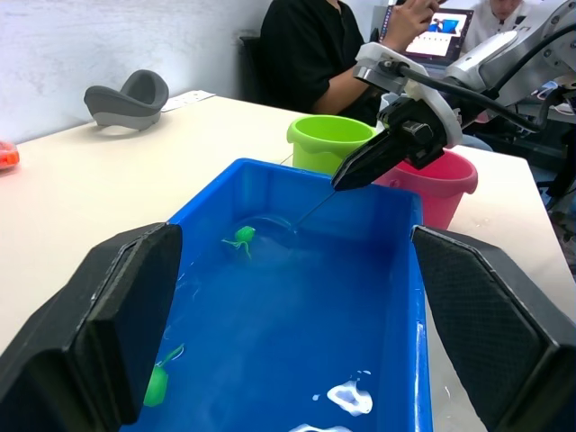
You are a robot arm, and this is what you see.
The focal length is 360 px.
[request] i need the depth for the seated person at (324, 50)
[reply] 38.0 in
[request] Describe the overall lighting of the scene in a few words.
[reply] Bright and fairly even
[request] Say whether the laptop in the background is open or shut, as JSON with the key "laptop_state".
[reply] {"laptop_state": "open"}
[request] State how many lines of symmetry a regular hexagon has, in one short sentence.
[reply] A regular hexagon has six lines of symmetry.
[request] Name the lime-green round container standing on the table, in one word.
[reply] Bucket
